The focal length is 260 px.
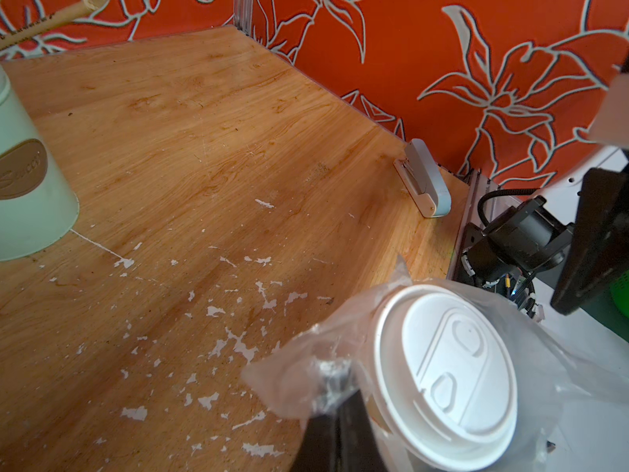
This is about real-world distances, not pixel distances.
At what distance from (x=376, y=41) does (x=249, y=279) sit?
593 mm

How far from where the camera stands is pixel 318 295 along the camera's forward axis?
0.342 m

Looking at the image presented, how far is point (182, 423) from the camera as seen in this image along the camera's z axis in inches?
9.61

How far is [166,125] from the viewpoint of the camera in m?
0.433

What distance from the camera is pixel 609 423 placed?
0.350 meters

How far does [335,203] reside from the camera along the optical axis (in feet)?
1.443

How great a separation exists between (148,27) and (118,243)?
46.6cm

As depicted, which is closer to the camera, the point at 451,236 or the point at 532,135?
the point at 451,236

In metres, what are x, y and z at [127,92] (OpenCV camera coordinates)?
(-0.299, -0.218, 0.449)

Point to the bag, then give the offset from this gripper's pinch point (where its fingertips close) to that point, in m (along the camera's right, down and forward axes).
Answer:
(281, 377), offset (-0.018, -0.007, -0.013)

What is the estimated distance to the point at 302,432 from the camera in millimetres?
260

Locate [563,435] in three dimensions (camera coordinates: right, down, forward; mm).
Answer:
(326, 245, 325)

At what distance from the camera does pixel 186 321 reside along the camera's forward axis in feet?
0.946

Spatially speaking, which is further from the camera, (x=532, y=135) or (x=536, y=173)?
(x=536, y=173)

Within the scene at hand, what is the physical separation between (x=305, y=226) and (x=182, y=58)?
16.96 inches

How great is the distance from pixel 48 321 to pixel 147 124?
0.282 meters

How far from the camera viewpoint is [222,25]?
66.9 cm

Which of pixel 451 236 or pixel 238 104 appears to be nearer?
pixel 451 236
